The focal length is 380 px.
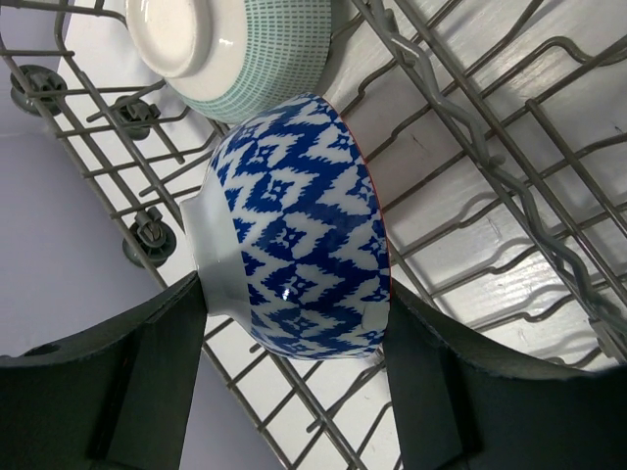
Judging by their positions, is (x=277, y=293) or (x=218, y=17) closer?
(x=277, y=293)

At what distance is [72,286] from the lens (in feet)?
1.268

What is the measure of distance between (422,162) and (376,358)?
0.467ft

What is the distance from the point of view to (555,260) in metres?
0.183

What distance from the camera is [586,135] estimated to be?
6.40 inches

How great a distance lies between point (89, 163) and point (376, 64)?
0.326 m

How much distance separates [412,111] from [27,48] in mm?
345

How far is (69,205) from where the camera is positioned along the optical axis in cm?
41.7

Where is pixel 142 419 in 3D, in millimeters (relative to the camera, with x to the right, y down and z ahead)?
(-39, 42, 87)

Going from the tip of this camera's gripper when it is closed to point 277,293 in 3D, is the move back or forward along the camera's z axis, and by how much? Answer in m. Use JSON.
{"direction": "back", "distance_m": 0.030}

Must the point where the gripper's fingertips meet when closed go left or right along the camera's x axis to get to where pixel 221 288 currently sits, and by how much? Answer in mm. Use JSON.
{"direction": "left", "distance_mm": 25}

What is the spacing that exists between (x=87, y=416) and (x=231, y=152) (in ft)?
0.290

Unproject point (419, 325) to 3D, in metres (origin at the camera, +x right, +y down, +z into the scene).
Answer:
(0.027, 0.022, 0.095)

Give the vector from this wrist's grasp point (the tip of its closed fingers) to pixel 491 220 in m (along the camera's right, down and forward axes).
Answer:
(0.098, -0.026, 0.046)

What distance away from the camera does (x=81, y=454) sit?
6.8cm

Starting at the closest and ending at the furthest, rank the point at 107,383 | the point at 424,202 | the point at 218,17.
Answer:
the point at 107,383 → the point at 218,17 → the point at 424,202

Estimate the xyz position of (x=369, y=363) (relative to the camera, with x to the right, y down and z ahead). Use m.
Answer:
(0.042, 0.091, 0.277)

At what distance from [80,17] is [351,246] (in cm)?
33.9

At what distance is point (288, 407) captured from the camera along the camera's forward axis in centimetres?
36.1

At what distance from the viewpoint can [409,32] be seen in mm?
186

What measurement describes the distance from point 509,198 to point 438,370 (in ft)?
0.440

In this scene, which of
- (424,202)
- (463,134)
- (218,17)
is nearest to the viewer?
(218,17)

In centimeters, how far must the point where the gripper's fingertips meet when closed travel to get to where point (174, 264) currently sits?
26.0

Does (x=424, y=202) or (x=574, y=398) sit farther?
(x=424, y=202)

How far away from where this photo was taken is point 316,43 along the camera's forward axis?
188mm

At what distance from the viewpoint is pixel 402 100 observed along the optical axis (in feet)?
0.655
